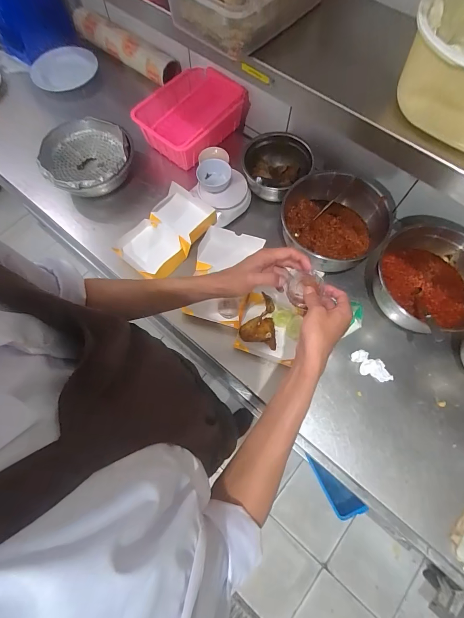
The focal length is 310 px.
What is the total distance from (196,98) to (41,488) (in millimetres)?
1247

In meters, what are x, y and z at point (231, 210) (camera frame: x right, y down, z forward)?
(-0.001, -0.273, 0.859)

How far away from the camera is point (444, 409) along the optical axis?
2.324 feet

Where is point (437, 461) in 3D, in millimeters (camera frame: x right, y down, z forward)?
(446, 330, 675)

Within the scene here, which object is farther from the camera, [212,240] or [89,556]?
[212,240]

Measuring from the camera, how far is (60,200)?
910mm

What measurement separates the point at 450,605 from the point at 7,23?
2.383 m

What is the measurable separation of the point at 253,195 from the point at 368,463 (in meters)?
0.745

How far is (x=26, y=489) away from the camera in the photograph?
16.5cm

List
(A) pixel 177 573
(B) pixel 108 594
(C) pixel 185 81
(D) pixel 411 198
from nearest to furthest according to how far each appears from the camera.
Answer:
(B) pixel 108 594
(A) pixel 177 573
(D) pixel 411 198
(C) pixel 185 81

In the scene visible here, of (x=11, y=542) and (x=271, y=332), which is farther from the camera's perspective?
(x=271, y=332)

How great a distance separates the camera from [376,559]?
1.258 metres

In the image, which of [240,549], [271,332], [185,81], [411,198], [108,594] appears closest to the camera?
[108,594]

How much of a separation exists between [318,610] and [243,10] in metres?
1.870

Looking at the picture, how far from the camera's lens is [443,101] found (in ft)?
1.214

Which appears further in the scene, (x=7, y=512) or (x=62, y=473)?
(x=62, y=473)

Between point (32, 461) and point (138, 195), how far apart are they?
2.927 feet

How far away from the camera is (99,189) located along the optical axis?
90.7 cm

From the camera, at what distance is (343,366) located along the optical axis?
29.47 inches

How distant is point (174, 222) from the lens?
0.857 metres

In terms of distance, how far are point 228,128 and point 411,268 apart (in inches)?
27.50

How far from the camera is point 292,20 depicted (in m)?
0.499

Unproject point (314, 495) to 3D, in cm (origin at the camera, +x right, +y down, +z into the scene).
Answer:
(36.3, 81.7, 136.3)
